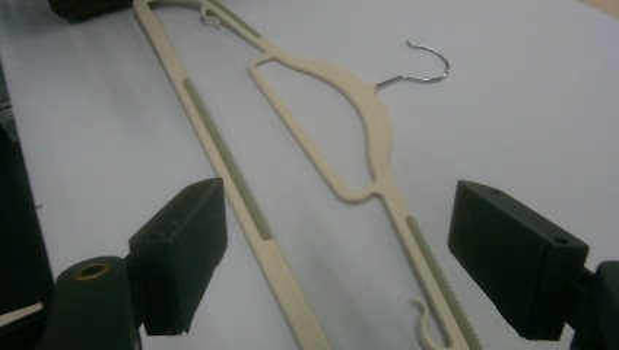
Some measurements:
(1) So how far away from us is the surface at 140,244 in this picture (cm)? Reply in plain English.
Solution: Roughly 6.5 centimeters.
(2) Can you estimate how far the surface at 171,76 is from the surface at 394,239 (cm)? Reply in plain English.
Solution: Estimated: 21.1 centimeters.
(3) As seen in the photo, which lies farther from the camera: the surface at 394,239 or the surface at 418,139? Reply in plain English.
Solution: The surface at 418,139 is deeper.
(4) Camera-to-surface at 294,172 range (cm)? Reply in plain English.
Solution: Maybe 20.4 centimeters.
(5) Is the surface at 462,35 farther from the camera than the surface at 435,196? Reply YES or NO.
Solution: YES
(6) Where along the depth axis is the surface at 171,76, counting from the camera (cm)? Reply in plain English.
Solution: 25.5 centimeters, roughly.
